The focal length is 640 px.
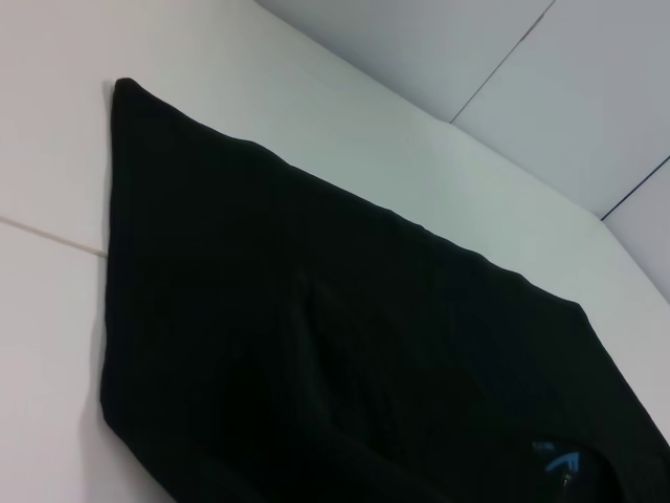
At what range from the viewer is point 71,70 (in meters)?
0.419

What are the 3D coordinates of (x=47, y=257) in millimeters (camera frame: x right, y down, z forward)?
(-127, 1, 293)

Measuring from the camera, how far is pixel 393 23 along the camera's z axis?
0.858 metres

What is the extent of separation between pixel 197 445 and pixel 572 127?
3.058ft

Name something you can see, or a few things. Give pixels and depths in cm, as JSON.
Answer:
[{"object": "label", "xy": [555, 459], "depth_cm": 43.2}, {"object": "shirt", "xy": [315, 347], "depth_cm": 35.6}]

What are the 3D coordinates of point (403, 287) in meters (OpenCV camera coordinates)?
(0.057, 0.024, 0.478)

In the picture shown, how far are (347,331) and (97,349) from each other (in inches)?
6.18

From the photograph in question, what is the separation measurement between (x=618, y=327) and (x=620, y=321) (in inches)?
1.14

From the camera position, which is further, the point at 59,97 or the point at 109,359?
the point at 59,97

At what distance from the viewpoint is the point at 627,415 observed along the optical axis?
56.5 cm

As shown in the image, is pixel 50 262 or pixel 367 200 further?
pixel 367 200

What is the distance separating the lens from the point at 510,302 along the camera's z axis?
589 millimetres

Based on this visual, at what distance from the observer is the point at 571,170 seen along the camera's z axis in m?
1.089

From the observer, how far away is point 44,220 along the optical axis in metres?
0.307

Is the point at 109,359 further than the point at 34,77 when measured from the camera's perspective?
No

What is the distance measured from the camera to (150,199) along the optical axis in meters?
0.362

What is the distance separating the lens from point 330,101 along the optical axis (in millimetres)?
701

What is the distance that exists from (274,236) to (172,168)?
0.253 feet
